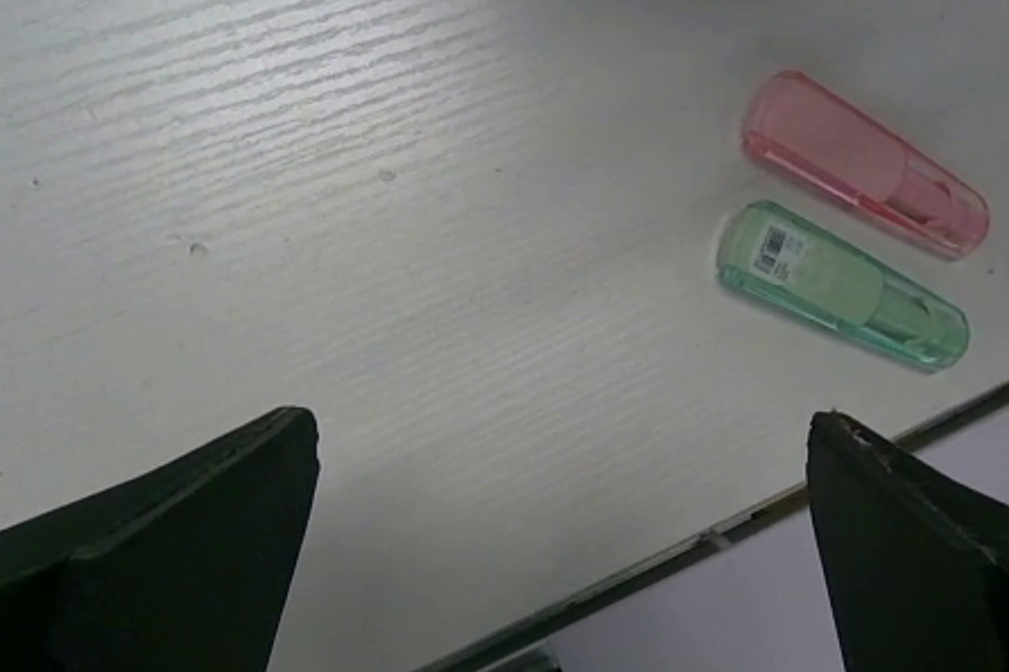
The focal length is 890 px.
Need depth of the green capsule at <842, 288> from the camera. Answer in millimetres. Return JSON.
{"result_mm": 263}

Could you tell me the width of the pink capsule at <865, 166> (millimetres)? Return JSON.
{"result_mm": 27}

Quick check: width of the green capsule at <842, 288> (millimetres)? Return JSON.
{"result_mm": 26}

